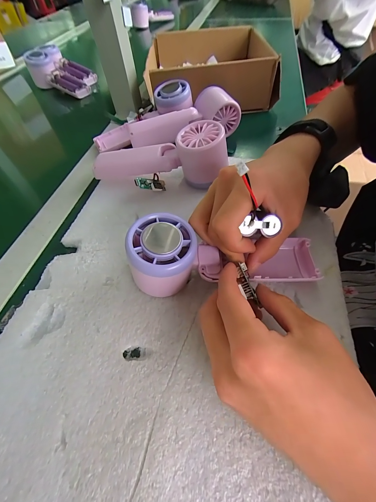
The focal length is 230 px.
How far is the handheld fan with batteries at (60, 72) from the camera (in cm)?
50.4
